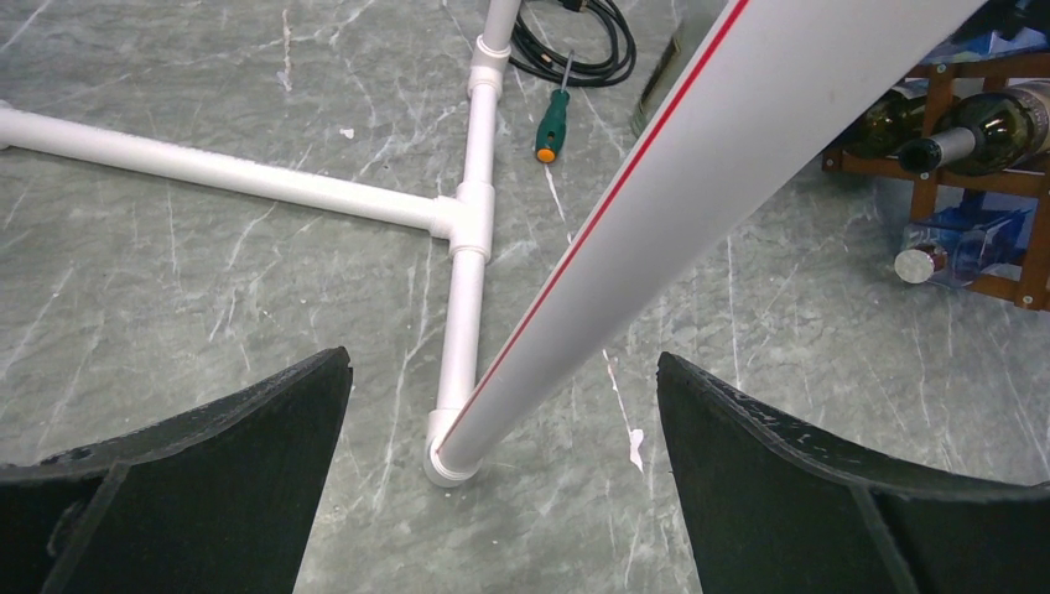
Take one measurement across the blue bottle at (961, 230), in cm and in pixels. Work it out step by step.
Real span ~ 7.6 cm
Edge pixels: (952, 208), (980, 273)
Apparent span = sqrt((980 - 952)**2 + (273 - 208)**2) = 71 px
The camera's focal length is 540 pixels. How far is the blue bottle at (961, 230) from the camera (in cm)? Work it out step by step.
Depth = focal length * real span / apparent span = 540 * 7.6 / 71 = 57.8 cm
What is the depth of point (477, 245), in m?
0.420
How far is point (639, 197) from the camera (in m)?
0.100
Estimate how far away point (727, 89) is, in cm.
7.8
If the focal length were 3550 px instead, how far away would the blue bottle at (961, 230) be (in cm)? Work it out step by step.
Depth = focal length * real span / apparent span = 3550 * 7.6 / 71 = 380.0 cm
